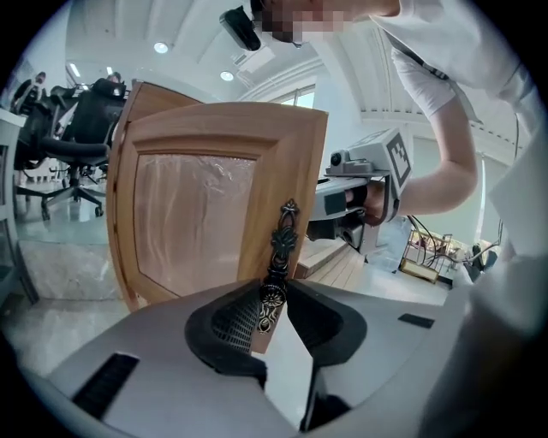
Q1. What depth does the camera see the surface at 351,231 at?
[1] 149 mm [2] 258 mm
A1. 1

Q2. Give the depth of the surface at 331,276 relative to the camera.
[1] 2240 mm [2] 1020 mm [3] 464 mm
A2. 2

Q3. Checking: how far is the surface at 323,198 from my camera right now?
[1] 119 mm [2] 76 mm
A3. 1

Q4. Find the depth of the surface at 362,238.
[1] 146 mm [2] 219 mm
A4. 1

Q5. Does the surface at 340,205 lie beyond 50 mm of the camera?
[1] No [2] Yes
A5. 2

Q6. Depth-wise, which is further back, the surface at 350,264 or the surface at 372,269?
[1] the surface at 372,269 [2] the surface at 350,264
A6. 1

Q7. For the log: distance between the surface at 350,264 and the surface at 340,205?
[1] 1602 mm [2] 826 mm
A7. 1

